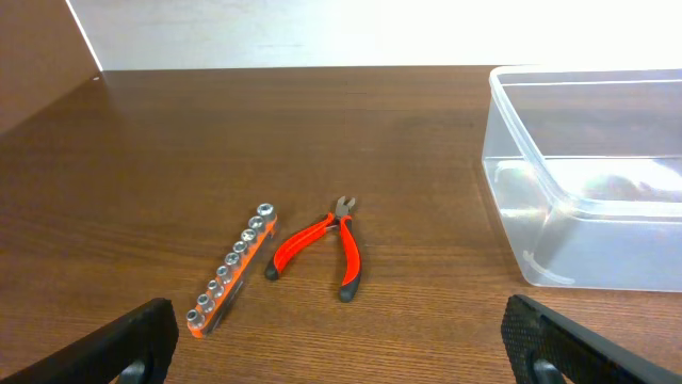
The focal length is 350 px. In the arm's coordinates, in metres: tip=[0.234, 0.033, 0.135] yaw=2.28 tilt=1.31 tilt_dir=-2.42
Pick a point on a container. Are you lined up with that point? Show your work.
Container: pixel (583, 144)
Where the gripper would land if it went straight down: below the image
Gap right in the image: about 0.244 m
Gap up in the image: about 0.252 m
Image right, in the arm's axes = (cos(yaw), sin(yaw)) = (cos(2.28), sin(2.28)) = (-0.651, 0.759)
Image up, in the arm's axes = (-sin(yaw), cos(yaw)) = (-0.759, -0.651)
Move = gap right * image right + gap up * image up = 0.244 * (-0.651, 0.759) + 0.252 * (-0.759, -0.651) = (-0.350, 0.021) m
Goal = tip + move = (0.234, 0.033) + (-0.350, 0.021) = (-0.116, 0.054) m
Distance to move = sqrt((-0.350)^2 + 0.021^2) = 0.351 m
Lined up (within 0.02 m)? 0.351 >= 0.02, so no
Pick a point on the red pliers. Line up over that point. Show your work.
Red pliers: pixel (337, 220)
Where the gripper would land if it went straight down: below the image
Gap right in the image: about -0.012 m
Gap up in the image: about 0.172 m
Image right, in the arm's axes = (cos(yaw), sin(yaw)) = (cos(2.28), sin(2.28)) = (-0.651, 0.759)
Image up, in the arm's axes = (-sin(yaw), cos(yaw)) = (-0.759, -0.651)
Move = gap right * image right + gap up * image up = -0.012 * (-0.651, 0.759) + 0.172 * (-0.759, -0.651) = (-0.123, -0.121) m
Goal = tip + move = (0.234, 0.033) + (-0.123, -0.121) = (0.111, -0.088) m
Distance to move = sqrt((-0.123)^2 + (-0.121)^2) = 0.173 m
Already lined up (within 0.02 m)? 0.173 >= 0.02, so no
